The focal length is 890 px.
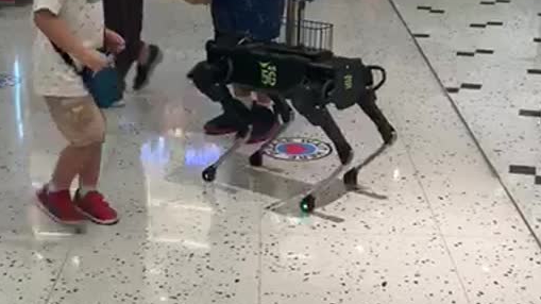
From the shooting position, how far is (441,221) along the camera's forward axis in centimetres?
308

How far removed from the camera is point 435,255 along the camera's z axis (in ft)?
9.30

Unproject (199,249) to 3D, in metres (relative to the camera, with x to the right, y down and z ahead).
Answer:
(-0.23, 0.31, 2.83)

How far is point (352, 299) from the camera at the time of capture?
2560 millimetres

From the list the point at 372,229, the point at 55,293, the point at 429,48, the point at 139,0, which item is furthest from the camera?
the point at 429,48

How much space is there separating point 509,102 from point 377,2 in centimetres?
243

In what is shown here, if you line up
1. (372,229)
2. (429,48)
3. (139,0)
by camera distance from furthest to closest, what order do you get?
1. (429,48)
2. (139,0)
3. (372,229)

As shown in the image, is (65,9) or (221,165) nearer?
(65,9)

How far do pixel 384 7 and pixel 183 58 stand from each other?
207 cm

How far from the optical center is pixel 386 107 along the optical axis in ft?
14.0

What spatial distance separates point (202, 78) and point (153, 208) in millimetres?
514

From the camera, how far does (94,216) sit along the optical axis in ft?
9.80

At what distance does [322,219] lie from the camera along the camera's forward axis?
3.07 meters

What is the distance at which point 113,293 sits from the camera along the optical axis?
2544 mm

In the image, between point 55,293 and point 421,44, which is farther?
point 421,44

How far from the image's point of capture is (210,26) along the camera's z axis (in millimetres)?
5818

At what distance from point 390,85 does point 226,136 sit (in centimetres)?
117

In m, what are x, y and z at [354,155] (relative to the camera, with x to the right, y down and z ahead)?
(0.34, 0.01, 3.59)

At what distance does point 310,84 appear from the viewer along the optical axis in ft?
9.85

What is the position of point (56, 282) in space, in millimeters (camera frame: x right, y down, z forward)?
(-627, 382, 2603)

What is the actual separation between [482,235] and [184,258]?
1000 mm

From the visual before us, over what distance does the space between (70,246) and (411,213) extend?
118cm

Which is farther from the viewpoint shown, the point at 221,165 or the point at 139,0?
the point at 139,0
